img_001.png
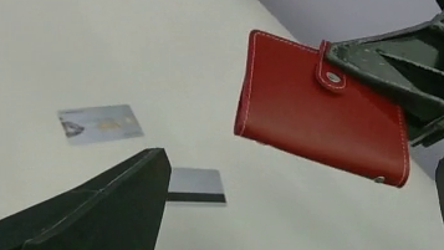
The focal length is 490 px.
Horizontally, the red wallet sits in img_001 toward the right.
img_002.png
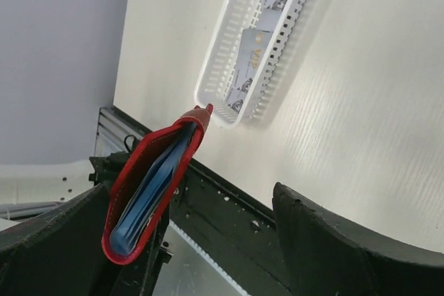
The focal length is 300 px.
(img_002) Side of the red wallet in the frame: left.
